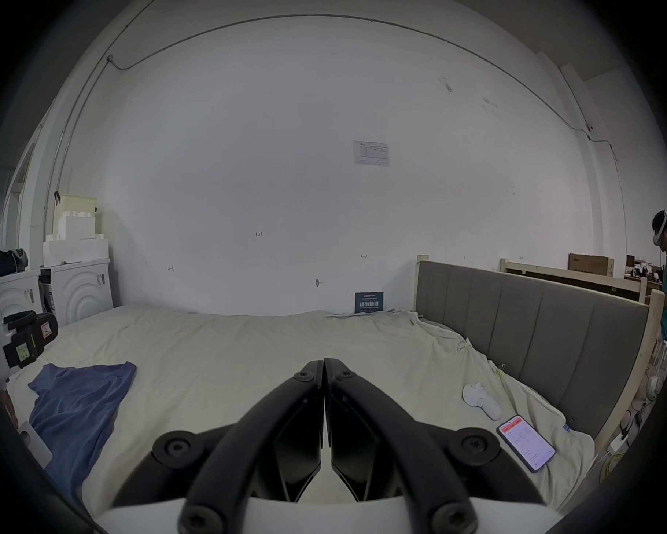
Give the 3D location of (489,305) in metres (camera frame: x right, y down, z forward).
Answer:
(0.520, 0.125, 0.560)

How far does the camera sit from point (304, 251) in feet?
3.853

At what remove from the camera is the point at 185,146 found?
102.8cm

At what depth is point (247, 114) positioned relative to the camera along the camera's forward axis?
105.4 cm

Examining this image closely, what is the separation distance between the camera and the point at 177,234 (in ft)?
3.569

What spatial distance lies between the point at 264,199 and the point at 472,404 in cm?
129.0

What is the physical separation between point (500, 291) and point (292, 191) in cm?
110.3

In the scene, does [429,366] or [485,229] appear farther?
[485,229]

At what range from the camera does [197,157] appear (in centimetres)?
105.0

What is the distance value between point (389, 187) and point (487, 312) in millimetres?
898

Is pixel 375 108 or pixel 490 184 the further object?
pixel 490 184

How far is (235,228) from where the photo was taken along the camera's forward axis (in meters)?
1.125

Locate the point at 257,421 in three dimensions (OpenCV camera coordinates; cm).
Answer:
(-2.5, 5.0, 5.3)

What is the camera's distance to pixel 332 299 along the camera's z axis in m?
1.211

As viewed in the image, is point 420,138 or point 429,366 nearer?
point 429,366

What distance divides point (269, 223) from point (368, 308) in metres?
0.772

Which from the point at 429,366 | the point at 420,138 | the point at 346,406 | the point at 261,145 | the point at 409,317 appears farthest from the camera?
the point at 420,138

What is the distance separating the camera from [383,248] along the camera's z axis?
121.4 centimetres

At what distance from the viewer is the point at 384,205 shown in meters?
1.191

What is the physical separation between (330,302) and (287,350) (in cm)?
53.7

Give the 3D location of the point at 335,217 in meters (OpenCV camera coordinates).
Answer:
(0.012, -0.284, 1.172)

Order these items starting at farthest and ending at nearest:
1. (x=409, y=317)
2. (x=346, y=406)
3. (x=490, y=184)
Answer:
(x=490, y=184), (x=409, y=317), (x=346, y=406)

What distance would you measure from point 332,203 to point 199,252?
86.1 centimetres
